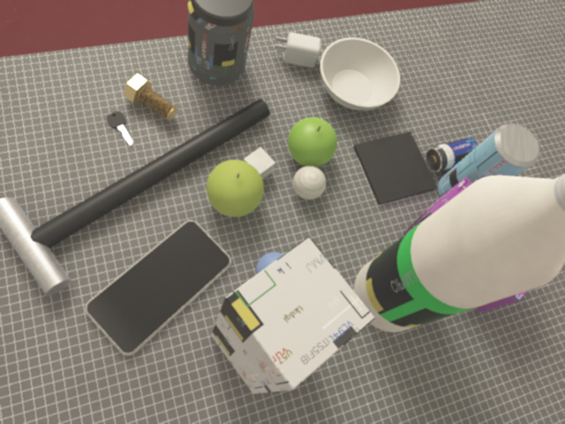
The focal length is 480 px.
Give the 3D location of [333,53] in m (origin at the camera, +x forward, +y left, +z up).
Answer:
(0.648, -0.069, 0.214)

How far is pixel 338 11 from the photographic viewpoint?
6.288 feet

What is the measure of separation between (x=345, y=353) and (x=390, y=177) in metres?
0.230

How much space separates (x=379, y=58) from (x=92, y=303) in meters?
0.477

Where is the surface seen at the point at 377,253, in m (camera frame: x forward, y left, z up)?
(0.581, -0.115, -0.050)

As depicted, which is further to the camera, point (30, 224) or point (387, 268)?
point (30, 224)

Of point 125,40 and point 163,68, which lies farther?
point 125,40

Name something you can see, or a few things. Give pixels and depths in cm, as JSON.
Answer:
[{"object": "hammer", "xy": [110, 199], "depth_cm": 52.0}, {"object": "cube", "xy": [260, 162], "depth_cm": 56.7}, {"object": "phone", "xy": [157, 287], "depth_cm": 51.1}, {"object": "ball", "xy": [309, 183], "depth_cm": 55.6}]

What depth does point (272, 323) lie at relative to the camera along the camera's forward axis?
322 mm

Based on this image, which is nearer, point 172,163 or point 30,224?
point 30,224

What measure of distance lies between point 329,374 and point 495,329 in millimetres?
214

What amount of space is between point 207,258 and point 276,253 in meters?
0.077

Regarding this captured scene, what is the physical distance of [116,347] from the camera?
19.27 inches

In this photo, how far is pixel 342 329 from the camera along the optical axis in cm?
32.9

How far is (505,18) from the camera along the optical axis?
0.772 metres

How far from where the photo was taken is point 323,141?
562 millimetres

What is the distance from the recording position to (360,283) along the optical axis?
53.9 cm

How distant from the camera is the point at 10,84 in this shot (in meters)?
0.573
